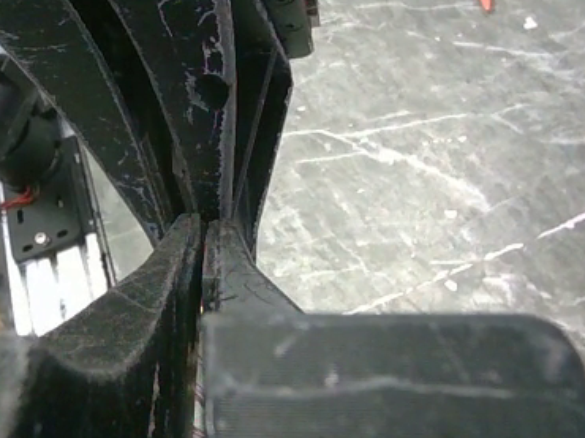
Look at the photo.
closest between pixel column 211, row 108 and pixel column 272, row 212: pixel column 211, row 108
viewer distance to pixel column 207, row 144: 139 millimeters
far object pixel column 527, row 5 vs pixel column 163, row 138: pixel column 527, row 5
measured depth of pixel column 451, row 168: 533 millimeters
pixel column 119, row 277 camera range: 539 millimeters
